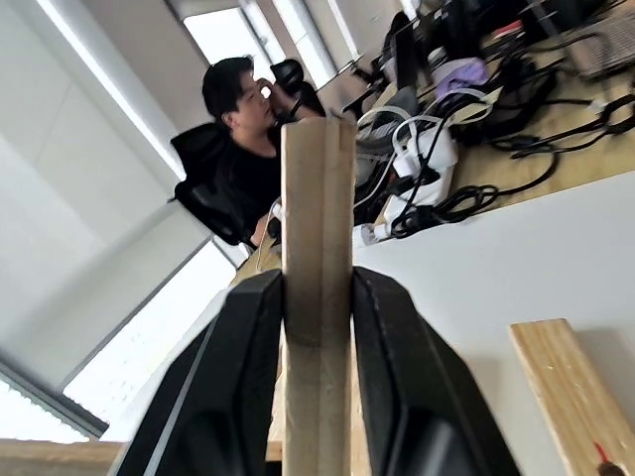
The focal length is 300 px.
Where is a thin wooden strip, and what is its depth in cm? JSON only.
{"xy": [582, 416], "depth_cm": 15.9}
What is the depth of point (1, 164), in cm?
122.3
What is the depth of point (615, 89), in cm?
43.2
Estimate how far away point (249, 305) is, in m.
0.08
